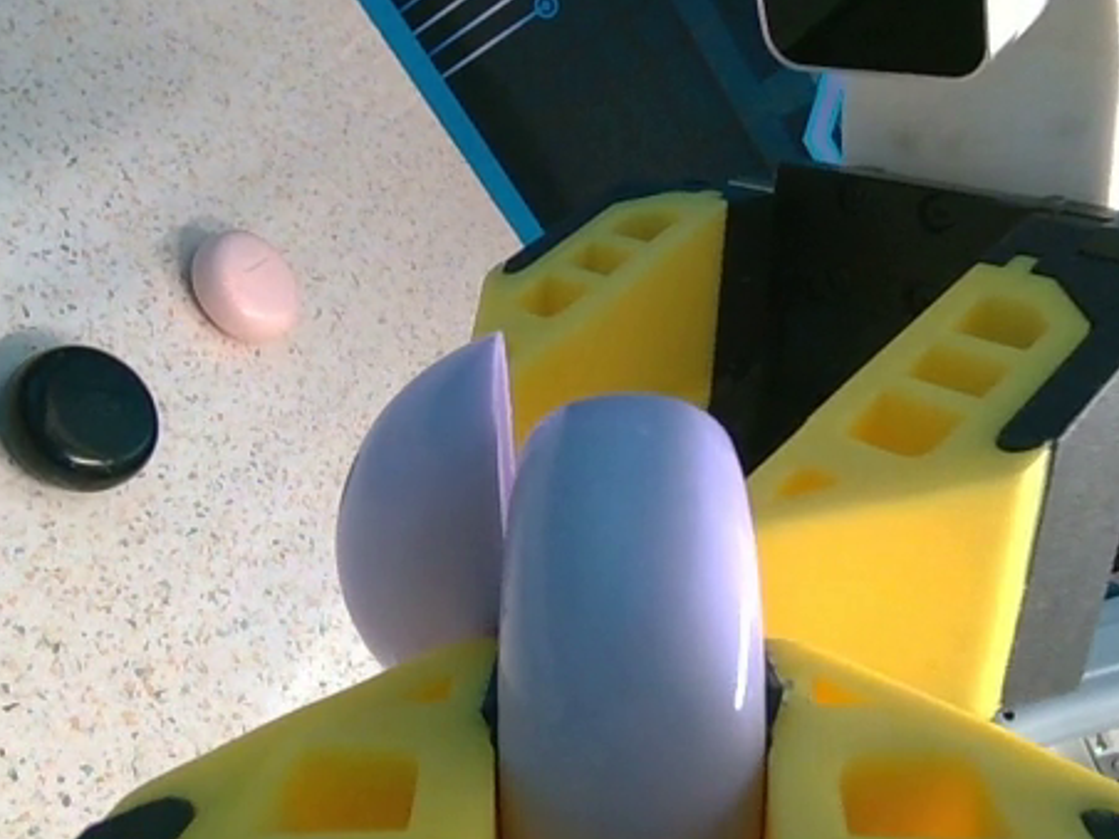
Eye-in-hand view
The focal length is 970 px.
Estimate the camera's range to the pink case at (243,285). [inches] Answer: 15.5
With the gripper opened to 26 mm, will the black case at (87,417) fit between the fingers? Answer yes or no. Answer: No
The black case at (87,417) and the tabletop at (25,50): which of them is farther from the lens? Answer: tabletop
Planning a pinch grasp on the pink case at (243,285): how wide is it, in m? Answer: 0.050
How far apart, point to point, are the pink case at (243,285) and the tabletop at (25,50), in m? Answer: 0.123
